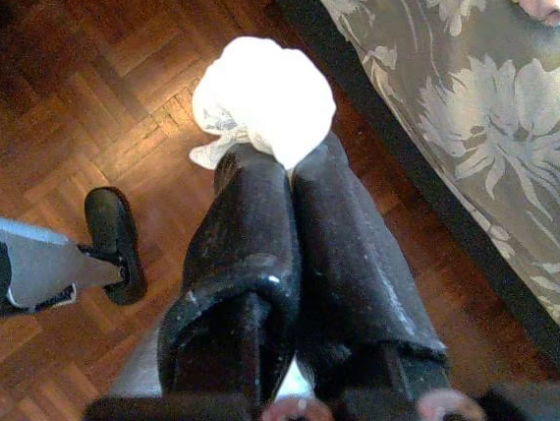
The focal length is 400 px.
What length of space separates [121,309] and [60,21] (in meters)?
0.490

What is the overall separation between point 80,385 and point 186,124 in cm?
48.2

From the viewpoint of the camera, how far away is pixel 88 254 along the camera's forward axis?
50.4 cm

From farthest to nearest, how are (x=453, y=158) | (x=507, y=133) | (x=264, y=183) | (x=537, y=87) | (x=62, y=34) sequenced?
(x=62, y=34), (x=453, y=158), (x=507, y=133), (x=537, y=87), (x=264, y=183)

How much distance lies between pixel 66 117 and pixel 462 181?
61.0cm

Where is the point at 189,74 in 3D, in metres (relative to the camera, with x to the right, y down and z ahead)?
(-0.151, -0.225, 0.648)

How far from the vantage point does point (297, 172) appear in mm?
72

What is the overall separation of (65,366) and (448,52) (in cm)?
73.8

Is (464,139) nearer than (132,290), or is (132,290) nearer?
(464,139)

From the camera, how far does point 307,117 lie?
76 millimetres

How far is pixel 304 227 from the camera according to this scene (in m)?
0.062

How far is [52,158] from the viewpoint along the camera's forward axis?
0.661 meters

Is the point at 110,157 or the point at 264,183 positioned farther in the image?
the point at 110,157

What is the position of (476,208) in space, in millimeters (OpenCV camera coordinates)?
(226, -3, 464)

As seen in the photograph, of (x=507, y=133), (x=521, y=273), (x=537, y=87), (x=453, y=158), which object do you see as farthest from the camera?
(x=521, y=273)

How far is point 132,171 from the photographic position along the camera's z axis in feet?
2.169

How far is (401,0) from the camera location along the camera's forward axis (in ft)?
1.040

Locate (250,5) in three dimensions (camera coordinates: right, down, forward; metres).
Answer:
(-0.049, -0.333, 0.634)

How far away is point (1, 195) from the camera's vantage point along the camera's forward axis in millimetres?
666

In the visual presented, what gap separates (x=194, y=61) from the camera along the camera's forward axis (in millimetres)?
645

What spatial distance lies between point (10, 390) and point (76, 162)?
411 millimetres

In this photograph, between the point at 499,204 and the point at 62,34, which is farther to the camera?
the point at 62,34

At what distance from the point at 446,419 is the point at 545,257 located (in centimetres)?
45.8
